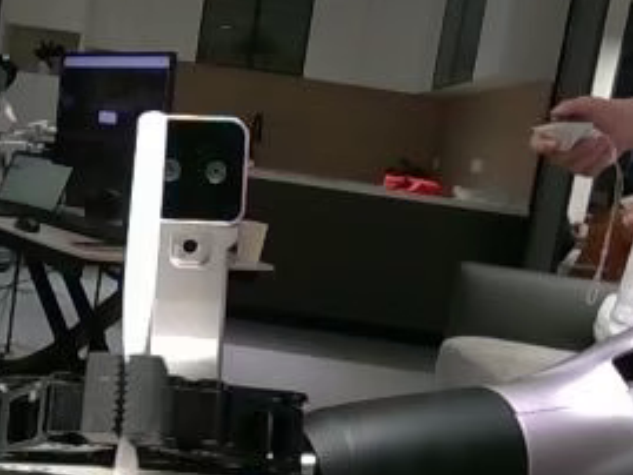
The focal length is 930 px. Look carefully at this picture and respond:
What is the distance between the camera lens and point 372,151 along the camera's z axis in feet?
20.587

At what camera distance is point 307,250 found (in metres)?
4.756

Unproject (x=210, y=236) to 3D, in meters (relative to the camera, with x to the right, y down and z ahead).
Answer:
(-0.042, 0.000, 0.367)

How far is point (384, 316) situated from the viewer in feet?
15.908

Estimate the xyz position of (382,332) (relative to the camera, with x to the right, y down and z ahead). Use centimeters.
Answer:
(32.3, 49.4, 485.7)

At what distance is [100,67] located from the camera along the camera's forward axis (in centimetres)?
274.9

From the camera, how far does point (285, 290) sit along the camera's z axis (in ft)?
15.632

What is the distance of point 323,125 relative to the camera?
6.222 meters

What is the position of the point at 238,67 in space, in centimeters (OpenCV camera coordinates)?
(-52.6, -111.8, 619.8)

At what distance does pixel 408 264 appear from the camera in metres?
4.835

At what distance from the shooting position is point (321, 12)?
6.264m

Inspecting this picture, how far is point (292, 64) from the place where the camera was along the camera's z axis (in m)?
6.270
